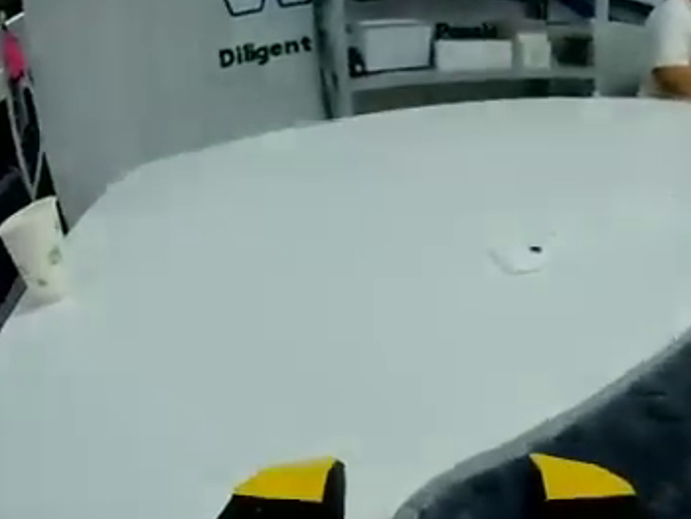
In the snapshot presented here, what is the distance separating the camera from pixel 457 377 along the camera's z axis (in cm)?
19.2

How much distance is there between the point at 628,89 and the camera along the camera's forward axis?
4.341 ft

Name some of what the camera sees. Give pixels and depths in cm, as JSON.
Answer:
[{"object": "white table", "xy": [305, 259], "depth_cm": 31.7}]

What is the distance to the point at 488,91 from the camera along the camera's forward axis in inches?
96.35

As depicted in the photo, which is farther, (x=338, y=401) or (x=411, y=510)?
(x=338, y=401)

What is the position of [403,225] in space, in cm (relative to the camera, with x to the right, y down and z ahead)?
(4.7, -2.8, 34.2)

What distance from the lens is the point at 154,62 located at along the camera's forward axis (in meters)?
1.982

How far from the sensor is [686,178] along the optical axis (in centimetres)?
36.8

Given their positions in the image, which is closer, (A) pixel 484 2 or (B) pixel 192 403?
(B) pixel 192 403

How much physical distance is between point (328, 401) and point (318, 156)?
1.388ft

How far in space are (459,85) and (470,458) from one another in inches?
102.62

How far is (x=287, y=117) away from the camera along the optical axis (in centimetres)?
236.9

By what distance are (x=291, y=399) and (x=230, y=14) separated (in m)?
2.416

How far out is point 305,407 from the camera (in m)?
0.192

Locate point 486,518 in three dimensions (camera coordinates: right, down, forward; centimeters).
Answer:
(4.5, 9.1, 12.0)

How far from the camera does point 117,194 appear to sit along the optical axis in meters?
0.605

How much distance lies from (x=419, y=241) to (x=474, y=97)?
2476 mm

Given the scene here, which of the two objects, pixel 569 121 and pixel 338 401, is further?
pixel 569 121
